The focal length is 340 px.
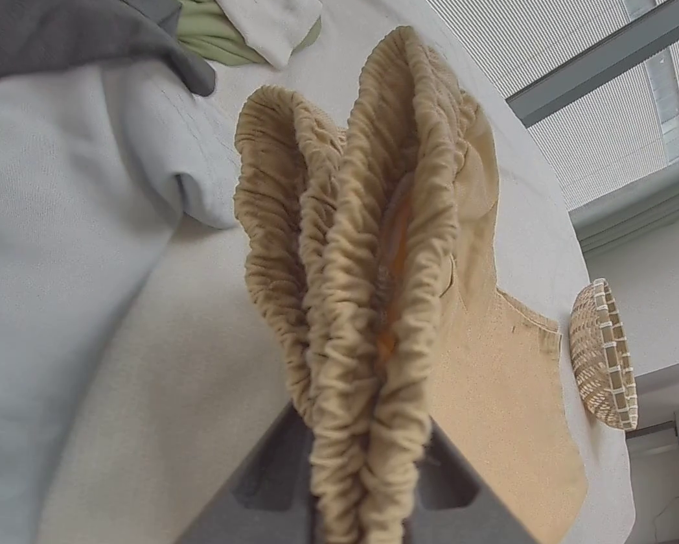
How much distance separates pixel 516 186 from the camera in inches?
22.71

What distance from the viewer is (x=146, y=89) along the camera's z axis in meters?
0.11

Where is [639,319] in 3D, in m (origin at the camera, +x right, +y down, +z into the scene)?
(1.565, 0.324, 1.416)

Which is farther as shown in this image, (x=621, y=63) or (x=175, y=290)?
(x=621, y=63)

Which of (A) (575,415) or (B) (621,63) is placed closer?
(A) (575,415)

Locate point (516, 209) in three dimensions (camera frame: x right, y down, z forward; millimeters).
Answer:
(298, -96, 517)

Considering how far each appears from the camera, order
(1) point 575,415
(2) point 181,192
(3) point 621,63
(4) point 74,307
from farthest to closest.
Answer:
(3) point 621,63 → (1) point 575,415 → (2) point 181,192 → (4) point 74,307

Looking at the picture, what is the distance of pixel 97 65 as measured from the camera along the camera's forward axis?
9.3 cm

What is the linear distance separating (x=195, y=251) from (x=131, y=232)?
0.03 metres

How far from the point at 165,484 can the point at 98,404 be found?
1.49 inches

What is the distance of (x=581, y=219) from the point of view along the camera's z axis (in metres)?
1.45

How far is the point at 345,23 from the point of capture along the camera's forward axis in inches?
12.03

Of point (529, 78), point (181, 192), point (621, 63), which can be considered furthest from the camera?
point (529, 78)

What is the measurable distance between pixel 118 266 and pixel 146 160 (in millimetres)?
40

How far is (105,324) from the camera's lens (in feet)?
0.34

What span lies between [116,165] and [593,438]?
71.3 cm

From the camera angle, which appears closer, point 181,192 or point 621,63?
point 181,192

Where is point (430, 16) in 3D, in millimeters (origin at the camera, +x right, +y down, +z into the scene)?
(241, -656, 696)

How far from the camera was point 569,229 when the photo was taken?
100.4cm

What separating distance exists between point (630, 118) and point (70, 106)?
177.2 cm

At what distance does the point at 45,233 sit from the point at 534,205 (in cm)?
78.3

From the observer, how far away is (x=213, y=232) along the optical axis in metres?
0.15

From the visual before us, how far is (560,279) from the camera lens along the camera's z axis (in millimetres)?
615
